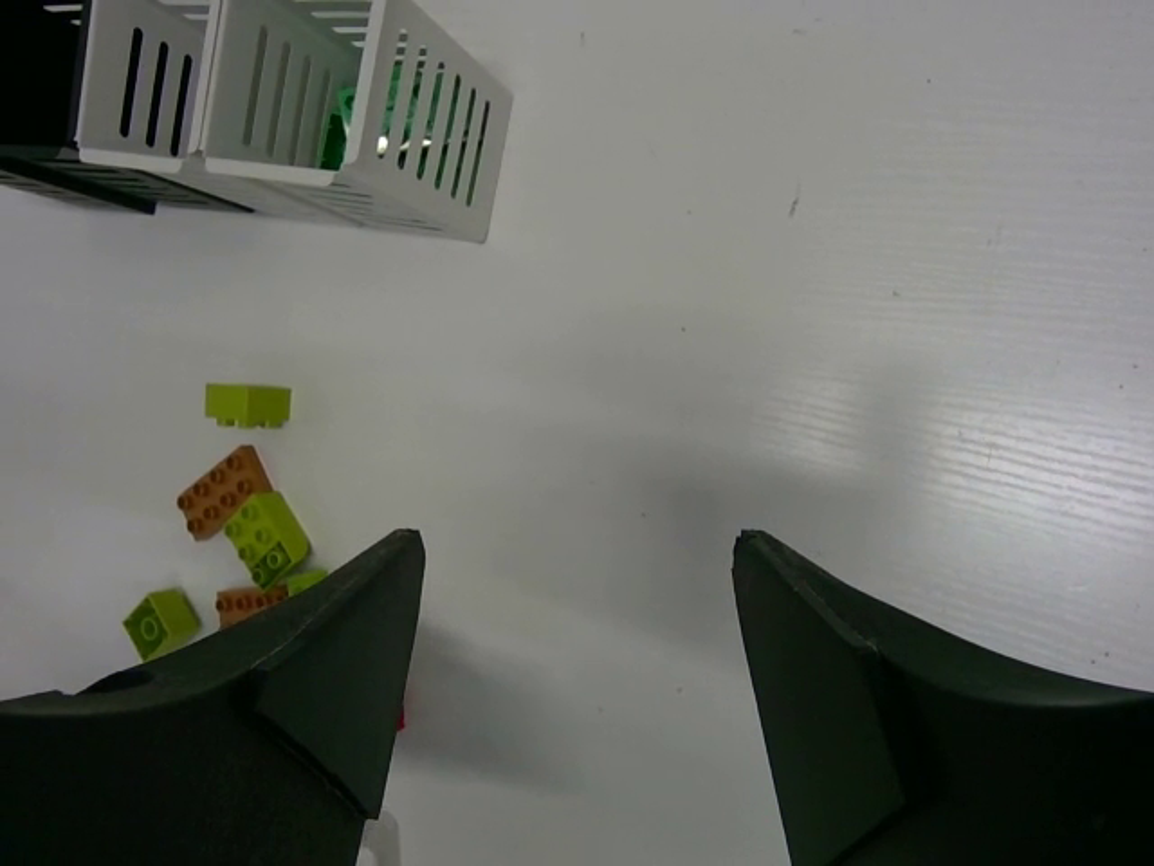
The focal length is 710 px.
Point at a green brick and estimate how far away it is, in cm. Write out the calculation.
Pixel: (163, 623)
Edge pixels: (132, 638), (191, 606)
Size in the image = √((191 − 132)² + (638 − 606)²) = 67 px
Physical size ≈ 4.1 cm
Depth = focal length × physical size / size in the image = 710 × 4.1 / 67 = 43.4 cm
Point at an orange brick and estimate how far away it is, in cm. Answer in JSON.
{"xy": [238, 477], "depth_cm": 41.2}
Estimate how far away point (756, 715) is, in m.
0.311
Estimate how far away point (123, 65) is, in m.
0.327
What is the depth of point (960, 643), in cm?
8.7
